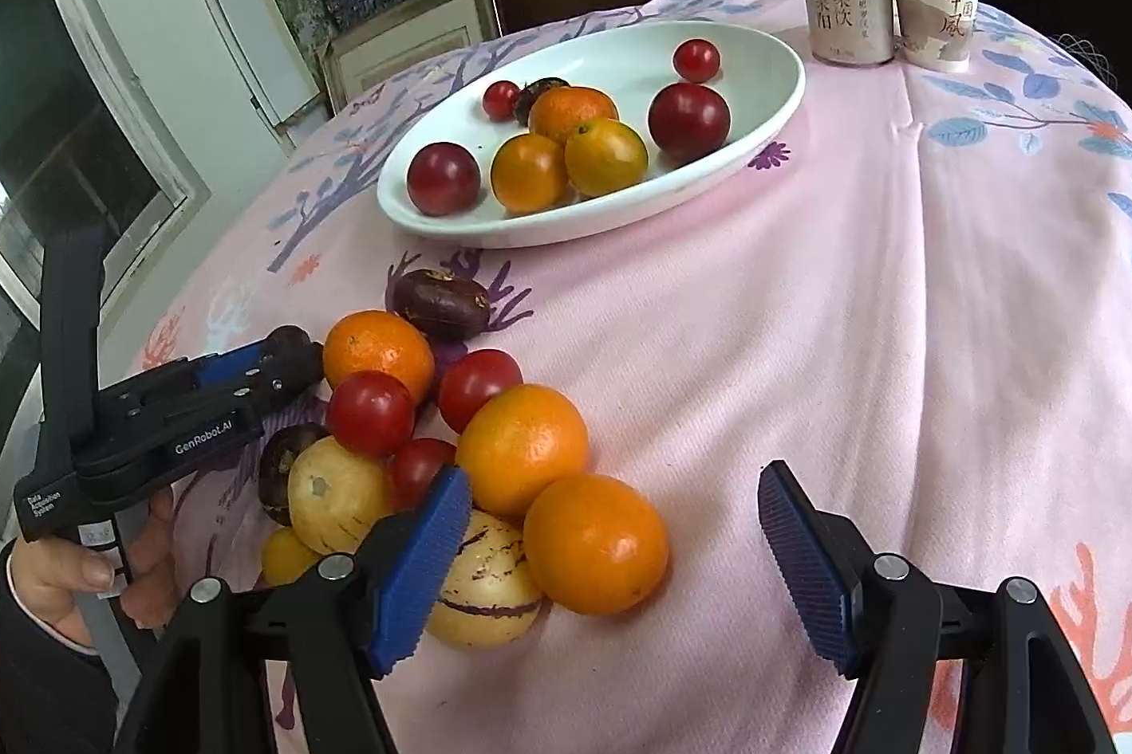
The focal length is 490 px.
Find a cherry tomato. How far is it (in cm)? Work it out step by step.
Pixel: (483, 372)
Opposite edges: (440, 412), (509, 355)
Size in pixels = √((509 − 440)² + (412 − 355)²) = 89 px
Actual size ≈ 3.0 cm
Depth = focal length × actual size ÷ size in pixels = 490 × 3.0 ÷ 89 = 16.5 cm
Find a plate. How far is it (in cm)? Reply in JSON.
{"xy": [629, 60], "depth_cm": 32.3}
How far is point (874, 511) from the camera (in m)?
0.115
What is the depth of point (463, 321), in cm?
18.0
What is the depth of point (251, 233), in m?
0.382
